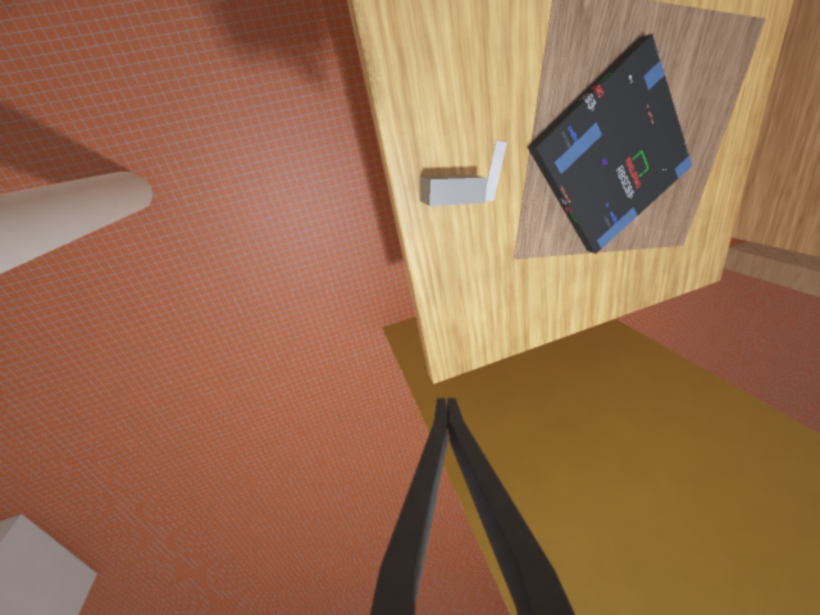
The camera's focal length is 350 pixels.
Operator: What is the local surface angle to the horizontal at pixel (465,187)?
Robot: 0°
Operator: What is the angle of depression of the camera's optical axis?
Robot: 60°
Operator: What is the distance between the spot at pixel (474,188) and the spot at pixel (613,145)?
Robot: 21.2 cm
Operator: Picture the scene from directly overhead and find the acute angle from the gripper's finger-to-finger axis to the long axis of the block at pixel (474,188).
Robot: 1°
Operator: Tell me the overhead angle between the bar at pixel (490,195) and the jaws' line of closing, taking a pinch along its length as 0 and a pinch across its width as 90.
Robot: 80°
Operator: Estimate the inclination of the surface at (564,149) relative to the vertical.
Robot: 90°
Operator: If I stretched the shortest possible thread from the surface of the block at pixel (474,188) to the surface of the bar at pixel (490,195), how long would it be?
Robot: 1.7 cm
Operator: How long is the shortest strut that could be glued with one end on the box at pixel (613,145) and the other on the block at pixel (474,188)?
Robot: 7.9 cm
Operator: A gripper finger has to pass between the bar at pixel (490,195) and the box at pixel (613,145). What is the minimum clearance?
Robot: 3.1 cm
